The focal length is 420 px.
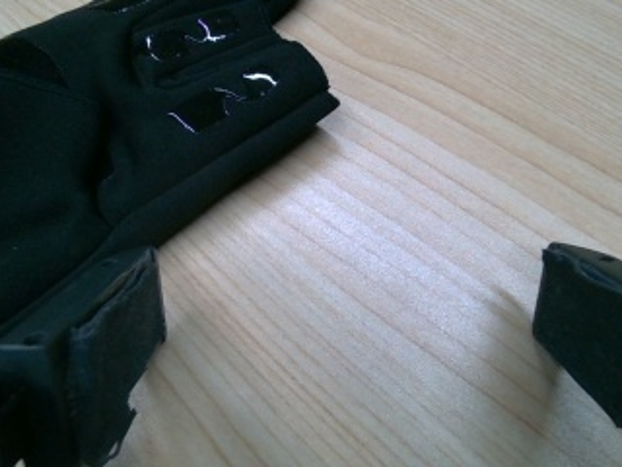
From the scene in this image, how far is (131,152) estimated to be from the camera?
117 millimetres

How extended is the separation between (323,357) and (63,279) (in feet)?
0.206

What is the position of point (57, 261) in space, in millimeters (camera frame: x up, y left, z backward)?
(-6, 58, -96)

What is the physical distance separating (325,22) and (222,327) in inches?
4.65

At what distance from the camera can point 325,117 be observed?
135 mm

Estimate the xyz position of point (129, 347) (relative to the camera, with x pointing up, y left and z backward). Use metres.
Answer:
(-0.020, 0.032, -0.073)

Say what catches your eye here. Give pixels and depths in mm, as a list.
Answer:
- glove (45, 154): 111 mm

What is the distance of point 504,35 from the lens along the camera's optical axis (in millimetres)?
155

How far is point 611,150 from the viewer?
0.433 feet

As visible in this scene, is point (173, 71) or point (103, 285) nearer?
point (103, 285)

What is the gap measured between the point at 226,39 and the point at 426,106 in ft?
0.222

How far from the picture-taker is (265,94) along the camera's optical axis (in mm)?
124

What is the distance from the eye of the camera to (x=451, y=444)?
0.093 metres

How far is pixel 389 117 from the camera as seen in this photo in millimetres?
136

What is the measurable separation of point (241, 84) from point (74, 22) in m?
0.051

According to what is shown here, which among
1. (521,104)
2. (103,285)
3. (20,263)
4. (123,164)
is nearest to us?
(103,285)

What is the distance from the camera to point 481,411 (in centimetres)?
9.6

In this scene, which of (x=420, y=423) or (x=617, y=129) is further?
(x=617, y=129)
